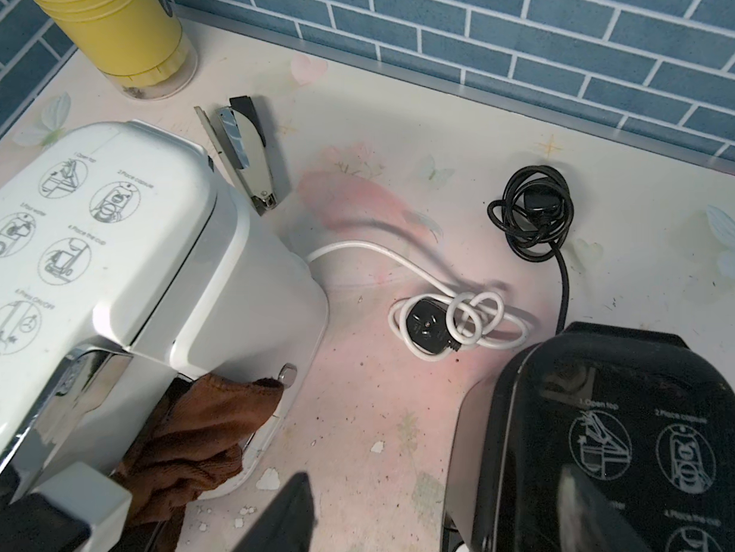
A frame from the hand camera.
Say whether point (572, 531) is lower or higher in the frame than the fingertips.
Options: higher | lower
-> lower
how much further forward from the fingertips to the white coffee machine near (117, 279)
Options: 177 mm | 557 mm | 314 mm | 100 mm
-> 100 mm
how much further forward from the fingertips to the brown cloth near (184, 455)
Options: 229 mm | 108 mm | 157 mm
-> 108 mm
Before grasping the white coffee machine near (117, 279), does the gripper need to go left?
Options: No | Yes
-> Yes
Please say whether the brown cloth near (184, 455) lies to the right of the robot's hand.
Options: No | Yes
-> No
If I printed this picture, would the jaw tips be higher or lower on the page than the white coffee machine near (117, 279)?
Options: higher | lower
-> lower
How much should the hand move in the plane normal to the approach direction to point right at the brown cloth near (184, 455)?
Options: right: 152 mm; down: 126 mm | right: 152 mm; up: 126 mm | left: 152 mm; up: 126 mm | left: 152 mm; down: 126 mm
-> left: 152 mm; down: 126 mm
